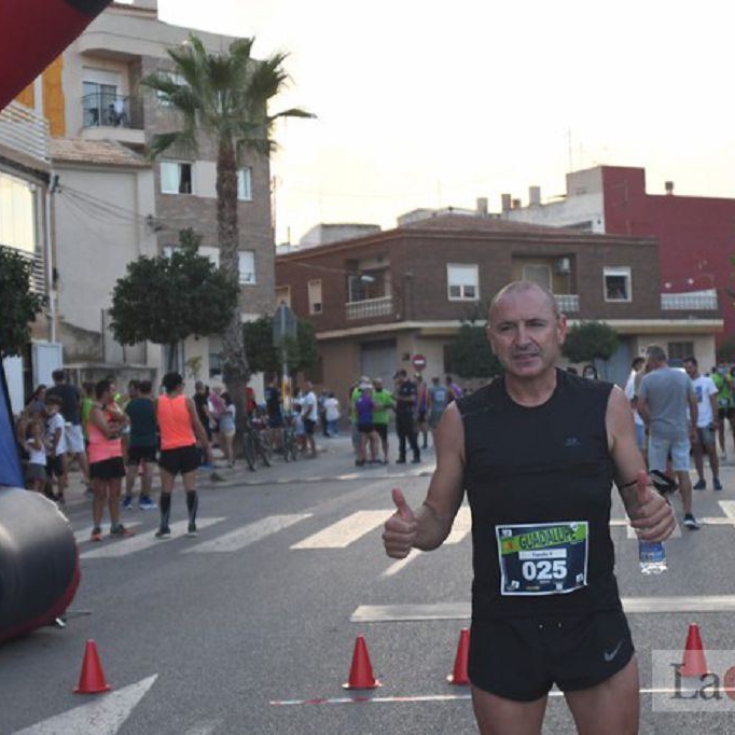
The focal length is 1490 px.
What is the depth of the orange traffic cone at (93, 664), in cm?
821.9
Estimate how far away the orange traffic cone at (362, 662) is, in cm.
793.0
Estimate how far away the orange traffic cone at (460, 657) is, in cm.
797.3
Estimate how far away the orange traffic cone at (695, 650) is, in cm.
799.2
